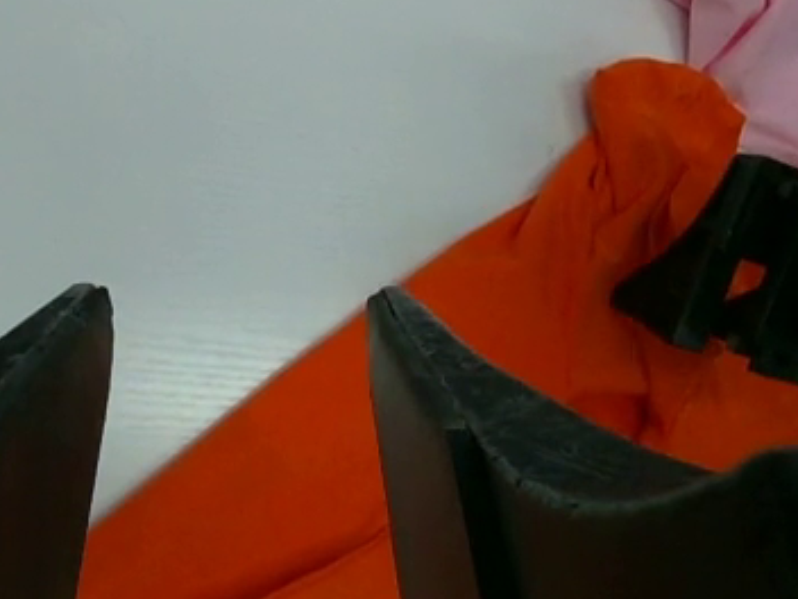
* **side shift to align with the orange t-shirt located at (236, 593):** 1.1cm left
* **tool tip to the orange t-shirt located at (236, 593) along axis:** 2.9cm
